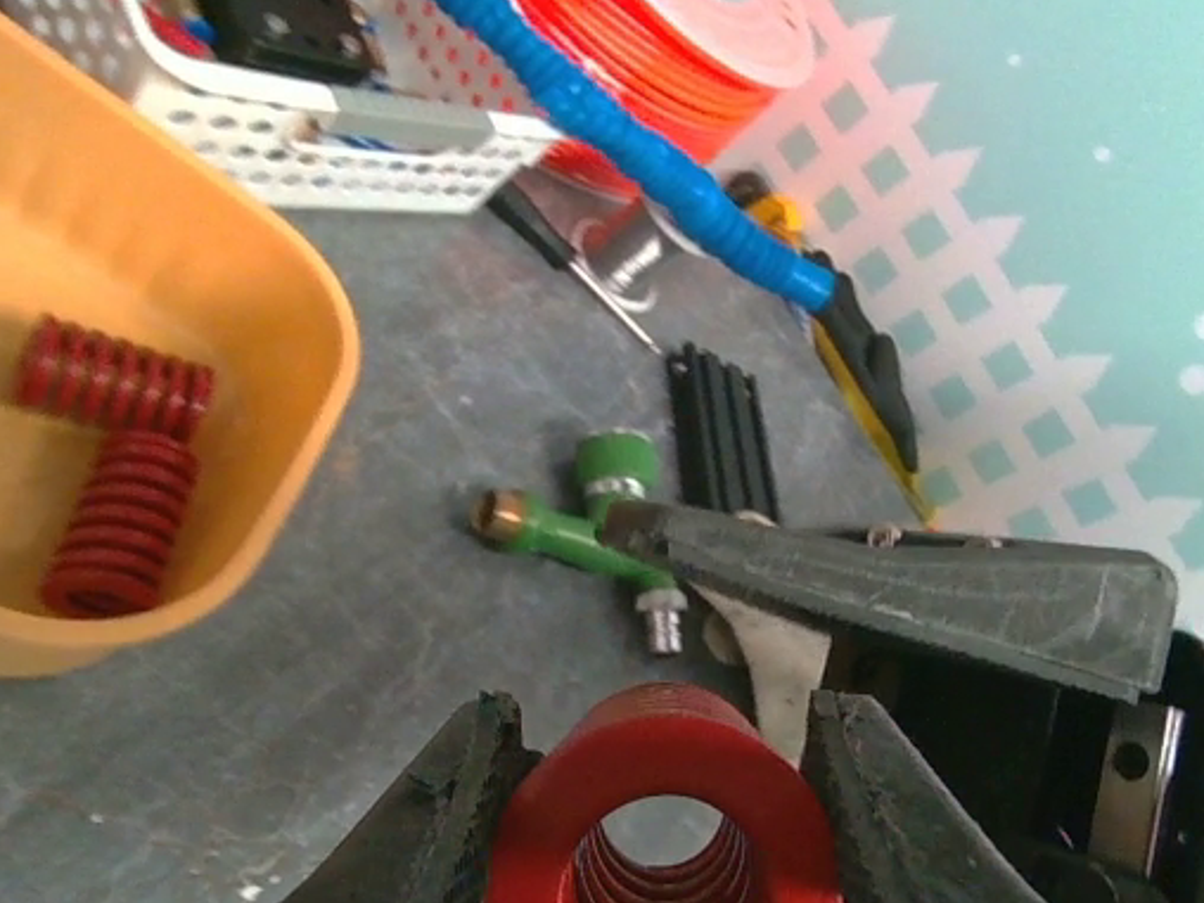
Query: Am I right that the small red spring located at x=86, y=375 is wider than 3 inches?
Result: no
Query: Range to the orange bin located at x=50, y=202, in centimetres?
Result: 31.3 centimetres
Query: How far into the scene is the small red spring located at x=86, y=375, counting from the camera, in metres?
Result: 0.285 metres
